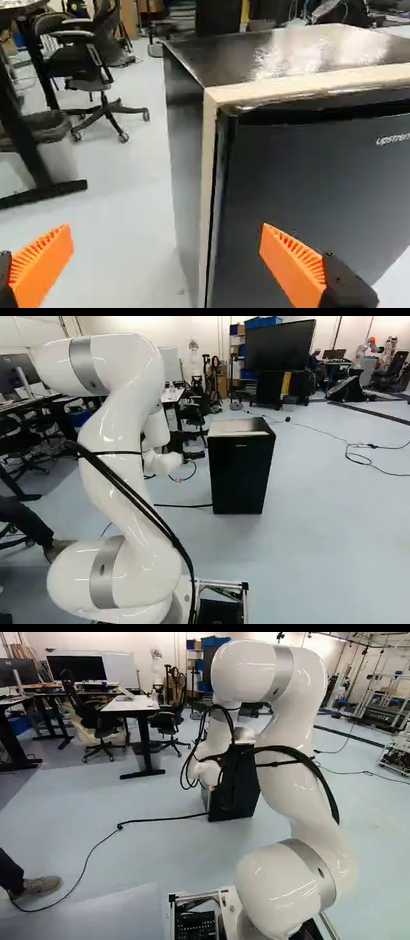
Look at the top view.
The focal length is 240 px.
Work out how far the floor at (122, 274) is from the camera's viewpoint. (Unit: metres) approx. 0.882 m
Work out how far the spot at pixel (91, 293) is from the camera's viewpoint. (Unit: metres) approx. 0.816 m
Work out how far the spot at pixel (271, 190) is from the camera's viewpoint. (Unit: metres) approx. 0.342 m
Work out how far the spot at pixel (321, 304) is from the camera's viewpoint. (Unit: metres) approx. 0.117 m
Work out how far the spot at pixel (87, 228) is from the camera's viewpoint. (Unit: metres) approx. 1.058 m
